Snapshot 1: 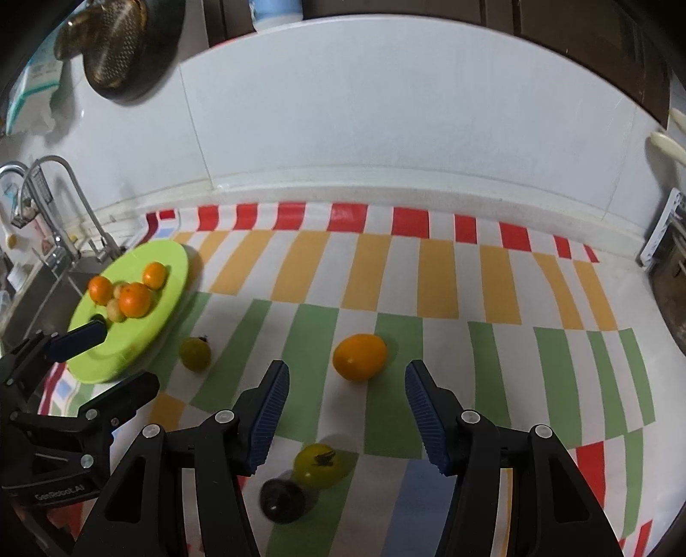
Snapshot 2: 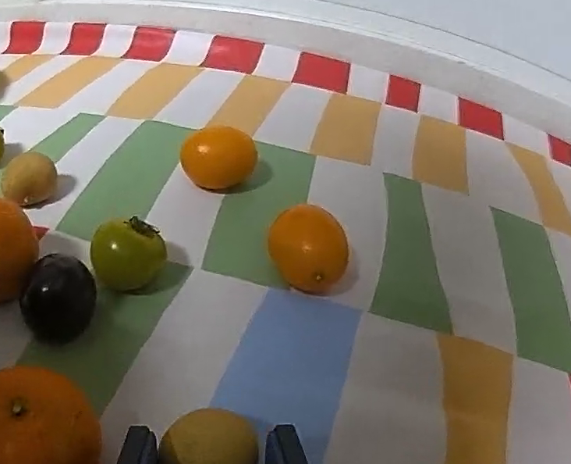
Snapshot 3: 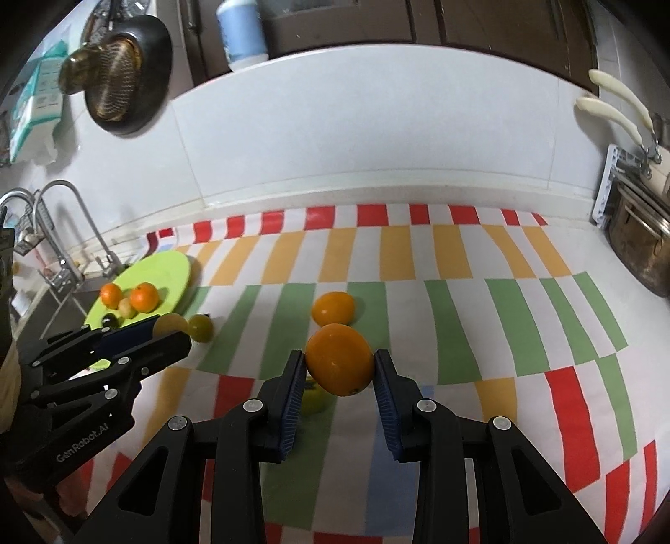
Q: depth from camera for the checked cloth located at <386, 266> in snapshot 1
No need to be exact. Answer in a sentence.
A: Seen from the camera, the checked cloth located at <386, 266> in snapshot 1 lies at a depth of 26 centimeters.
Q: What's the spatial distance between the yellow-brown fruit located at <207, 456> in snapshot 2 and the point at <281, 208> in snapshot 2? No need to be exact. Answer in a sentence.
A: A straight line from the yellow-brown fruit located at <207, 456> in snapshot 2 to the point at <281, 208> in snapshot 2 would be 15 centimeters long.
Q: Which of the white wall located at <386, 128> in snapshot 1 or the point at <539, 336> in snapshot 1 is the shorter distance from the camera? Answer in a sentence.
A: In the comparison between the white wall located at <386, 128> in snapshot 1 and the point at <539, 336> in snapshot 1, the closer to the camera is the point at <539, 336> in snapshot 1.
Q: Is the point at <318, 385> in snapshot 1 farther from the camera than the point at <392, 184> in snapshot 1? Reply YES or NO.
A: NO
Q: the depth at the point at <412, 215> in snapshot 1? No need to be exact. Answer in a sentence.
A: The scene depth at the point at <412, 215> in snapshot 1 is 30 centimeters.
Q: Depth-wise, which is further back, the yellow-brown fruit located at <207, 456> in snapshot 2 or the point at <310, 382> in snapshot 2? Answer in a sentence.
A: Measured from the camera, the farther of the yellow-brown fruit located at <207, 456> in snapshot 2 and the point at <310, 382> in snapshot 2 is the point at <310, 382> in snapshot 2.
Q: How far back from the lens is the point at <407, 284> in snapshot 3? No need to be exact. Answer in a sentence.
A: The picture puts the point at <407, 284> in snapshot 3 at a depth of 25 centimeters.
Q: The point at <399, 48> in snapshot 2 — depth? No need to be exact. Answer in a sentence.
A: The depth of the point at <399, 48> in snapshot 2 is 37 centimeters.
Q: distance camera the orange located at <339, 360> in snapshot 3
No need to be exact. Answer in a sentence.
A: The orange located at <339, 360> in snapshot 3 sits 11 centimeters from the camera.
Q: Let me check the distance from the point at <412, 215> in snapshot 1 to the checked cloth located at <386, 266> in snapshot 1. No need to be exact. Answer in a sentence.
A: The estimated distance from the checked cloth located at <386, 266> in snapshot 1 to the point at <412, 215> in snapshot 1 is 8 centimeters.
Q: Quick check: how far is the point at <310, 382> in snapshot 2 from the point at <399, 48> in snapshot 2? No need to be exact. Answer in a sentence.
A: A string stretched from the point at <310, 382> in snapshot 2 to the point at <399, 48> in snapshot 2 would measure 31 centimeters.
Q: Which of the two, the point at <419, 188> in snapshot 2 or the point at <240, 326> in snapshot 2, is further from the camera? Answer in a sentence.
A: Between the point at <419, 188> in snapshot 2 and the point at <240, 326> in snapshot 2, the greater distance from the camera belongs to the point at <419, 188> in snapshot 2.
